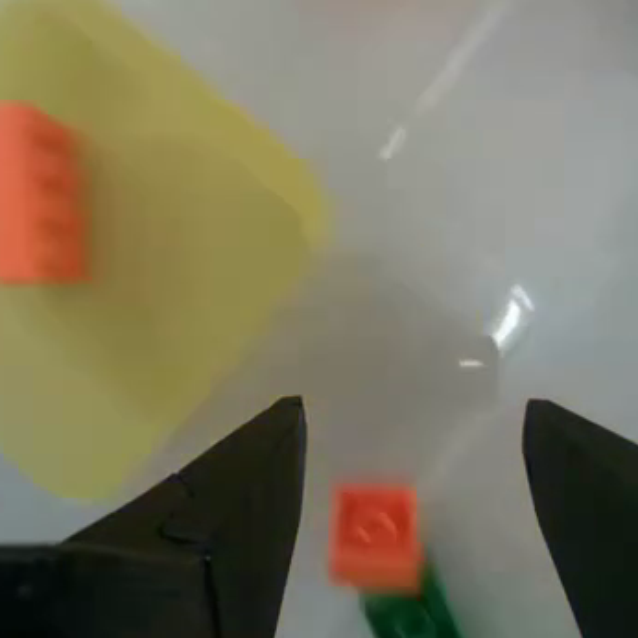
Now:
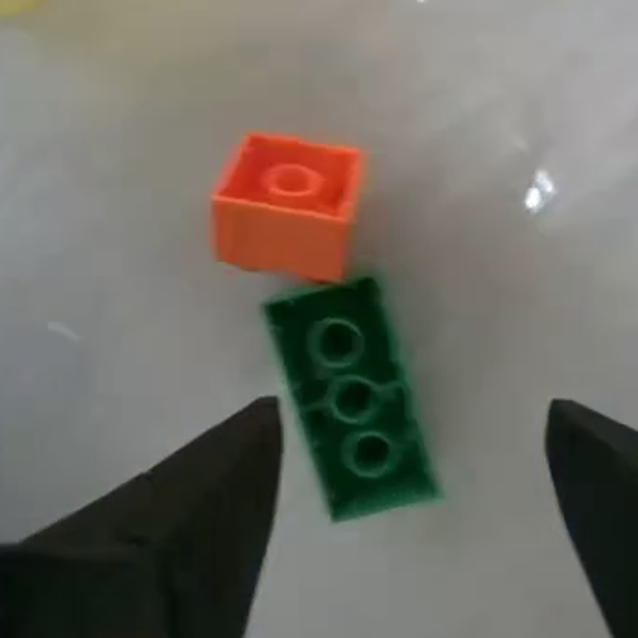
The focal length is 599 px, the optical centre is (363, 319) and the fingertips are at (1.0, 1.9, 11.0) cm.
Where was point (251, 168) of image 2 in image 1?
[348, 521]
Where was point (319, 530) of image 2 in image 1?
out of view
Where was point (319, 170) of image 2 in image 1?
[391, 514]
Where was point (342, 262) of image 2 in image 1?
[417, 581]
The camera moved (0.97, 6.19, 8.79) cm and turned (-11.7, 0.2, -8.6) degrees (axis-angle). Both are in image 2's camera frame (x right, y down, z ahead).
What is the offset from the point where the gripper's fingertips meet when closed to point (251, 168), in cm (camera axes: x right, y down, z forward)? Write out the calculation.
Match in image 1: (348, 521)
Lens distortion: small
Without the rotation = (348, 521) rotated by (11.7, -0.2, 8.6) degrees = (327, 388)
Shift in y = 388 - 168 = 220 px
Pixels from centre = 388 - 319 = 69 px
Depth = (focal length · move down - pixels from centre · move ahead) / shift = (599 · 6.19 - 69 · 8.79) / 220 = (3707.81 - 606.51) / 220 = 3101.3 / 220 = 14.1 cm
Right of the camera = (x - centre x) · depth / focal length = (251 - 363) · 14.1 / 599 = -2.6 cm
Down from the camera = (y - centre y) · depth / focal length = (168 - 319) · 14.1 / 599 = -3.6 cm
Offset = (right, down, depth) - fingertips = (-2.6, -3.6, 14.1) - (1.0, 1.9, 11.0) = (-3.6, -5.5, 3.1) cm
Would the fingertips close on that exact spot? no
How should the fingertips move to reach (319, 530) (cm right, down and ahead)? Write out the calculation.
Match in image 1: out of view, so can't triangulate
Estimated depth ≈ 18.7 cm
Right of the camera = (x - centre x) · depth / focal length = (319 - 363) · 18.7 / 599 = -1.4 cm
Down from the camera = (y - centre y) · depth / focal length = (530 - 319) · 18.7 / 599 = 6.6 cm
Offset = (right, down, depth) - fingertips = (-1.4, 6.6, 18.7) - (1.0, 1.9, 11.0) = (-2.4, 4.7, 7.7) cm
Would the fingertips close on that exact spot? no
